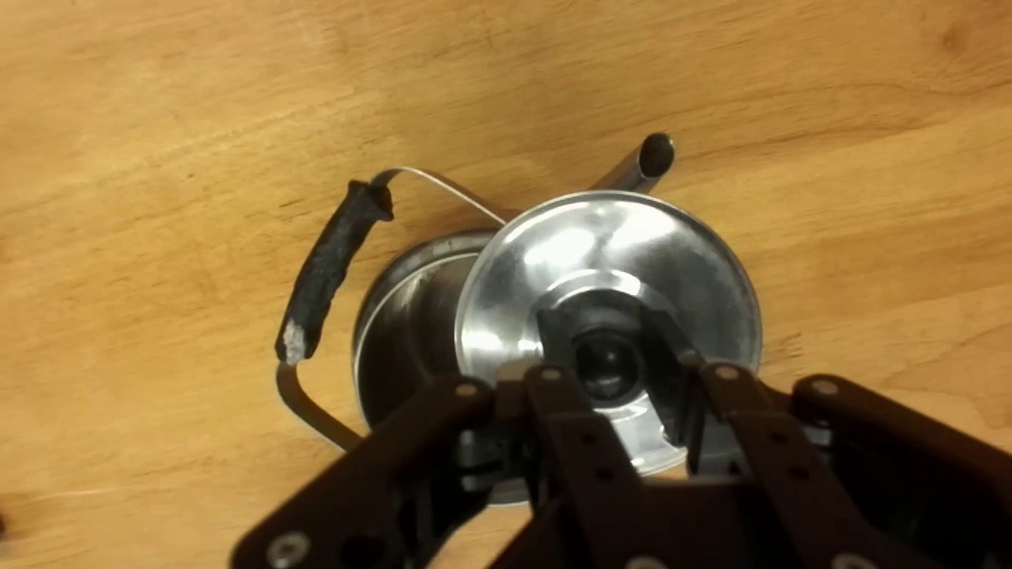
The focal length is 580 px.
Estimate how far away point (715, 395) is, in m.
0.122
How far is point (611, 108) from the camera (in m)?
0.250
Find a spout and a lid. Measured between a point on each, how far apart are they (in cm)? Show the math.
Spout: pixel (634, 176), depth ≈ 18.8 cm
Lid: pixel (609, 239), depth ≈ 17.6 cm
Gap across the image ≈ 2.4 cm
Depth gap = 18.8 - 17.6 = 1.2 cm
Distance = sqrt(gap across the image^2 + depth gap^2) = sqrt(2.4^2 + 1.2^2) = 2.7 cm
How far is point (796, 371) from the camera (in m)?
0.274
